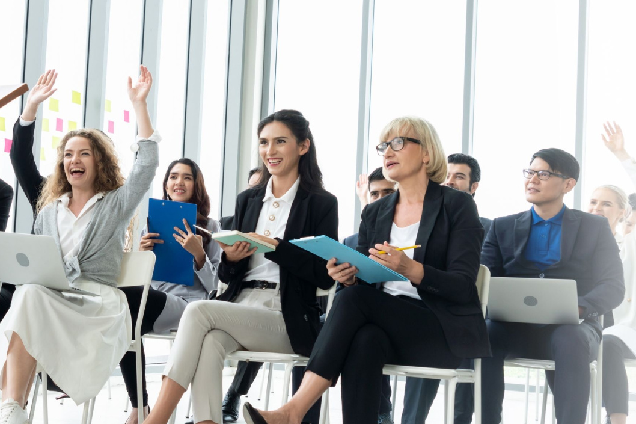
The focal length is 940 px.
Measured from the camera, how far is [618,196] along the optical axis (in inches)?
189

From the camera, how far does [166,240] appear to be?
373 centimetres

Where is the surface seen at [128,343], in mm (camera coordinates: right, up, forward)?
(-719, -499, 3555)

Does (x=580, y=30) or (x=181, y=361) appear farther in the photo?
(x=580, y=30)

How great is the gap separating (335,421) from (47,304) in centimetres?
226

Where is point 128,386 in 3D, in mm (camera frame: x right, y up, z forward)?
(-821, -755, 4053)

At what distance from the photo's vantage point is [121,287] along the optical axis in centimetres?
373

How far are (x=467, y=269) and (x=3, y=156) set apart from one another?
3378 millimetres

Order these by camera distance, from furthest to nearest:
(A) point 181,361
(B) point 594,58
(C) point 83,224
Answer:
(C) point 83,224 > (A) point 181,361 > (B) point 594,58

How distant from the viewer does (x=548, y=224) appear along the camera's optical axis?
3.82 meters

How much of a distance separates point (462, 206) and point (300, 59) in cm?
538

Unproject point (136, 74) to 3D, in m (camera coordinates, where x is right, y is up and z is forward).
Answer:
(-1.34, 1.02, 6.87)

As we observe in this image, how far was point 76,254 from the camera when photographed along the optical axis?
3549mm

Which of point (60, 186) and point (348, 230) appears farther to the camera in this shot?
point (348, 230)

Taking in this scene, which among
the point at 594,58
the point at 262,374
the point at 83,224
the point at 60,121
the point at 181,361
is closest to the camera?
the point at 594,58

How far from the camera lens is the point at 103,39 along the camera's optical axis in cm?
627

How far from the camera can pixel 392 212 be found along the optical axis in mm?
3247

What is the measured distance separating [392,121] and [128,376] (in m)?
1.67

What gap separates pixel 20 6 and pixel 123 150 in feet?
4.65

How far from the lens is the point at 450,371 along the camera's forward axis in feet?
9.22

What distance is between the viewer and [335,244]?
8.84ft

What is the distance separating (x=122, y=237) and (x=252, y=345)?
0.85 m

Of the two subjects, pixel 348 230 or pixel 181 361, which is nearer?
pixel 181 361
